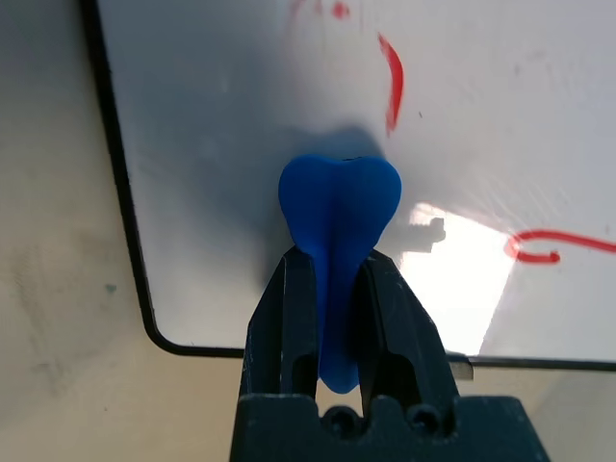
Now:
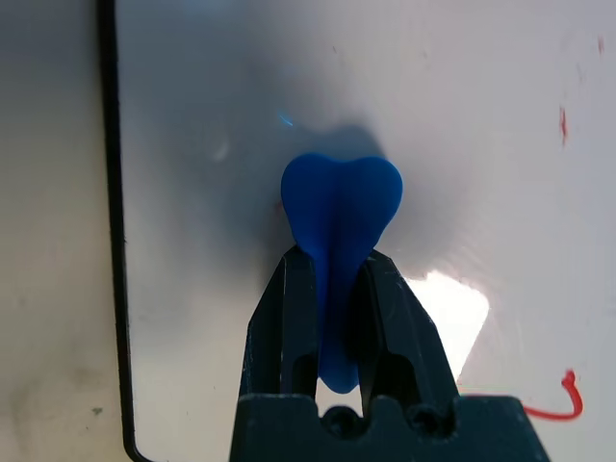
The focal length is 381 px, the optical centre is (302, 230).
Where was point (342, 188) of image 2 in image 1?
moved
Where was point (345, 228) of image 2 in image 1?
moved
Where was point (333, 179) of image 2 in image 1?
moved
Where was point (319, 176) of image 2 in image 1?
moved
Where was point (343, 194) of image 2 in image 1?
moved
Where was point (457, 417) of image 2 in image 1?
on the gripper
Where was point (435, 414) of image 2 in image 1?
on the gripper
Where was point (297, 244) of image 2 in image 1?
on the gripper
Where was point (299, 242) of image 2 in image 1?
on the gripper
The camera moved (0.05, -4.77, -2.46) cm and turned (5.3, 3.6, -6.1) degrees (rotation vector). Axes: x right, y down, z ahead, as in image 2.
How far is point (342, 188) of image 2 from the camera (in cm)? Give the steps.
Same point in image 1: it moved, so can't triangulate
Estimated depth ≈ 10.8 cm
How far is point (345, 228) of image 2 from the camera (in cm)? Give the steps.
Same point in image 1: it moved, so can't triangulate
Estimated depth ≈ 10.9 cm
